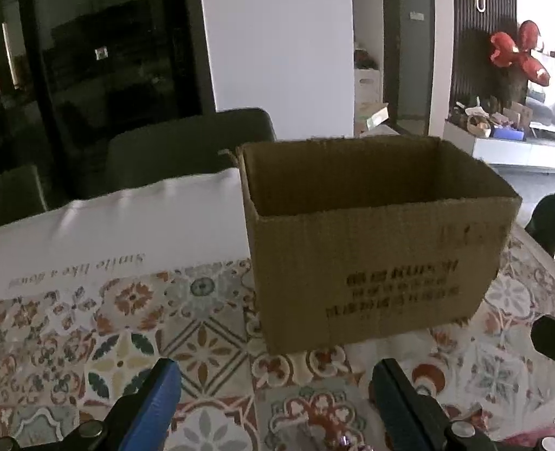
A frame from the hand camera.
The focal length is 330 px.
- The point at (521,151) — depth?
- The point at (521,151) sits about 78.4 inches away.
- distance from the point at (330,391) to the point at (534,155)?
- Close to 108.8 inches.
- Which is closer to the camera if you compare the point at (534,155) and the point at (265,399)?
- Pretty sure it's the point at (265,399).
- Guess how far the point at (381,345) is from the lens.
- Looks like 11.4 inches.
- is the point at (330,391) closer than 4.5 inches to the camera
Yes or no?
- No.
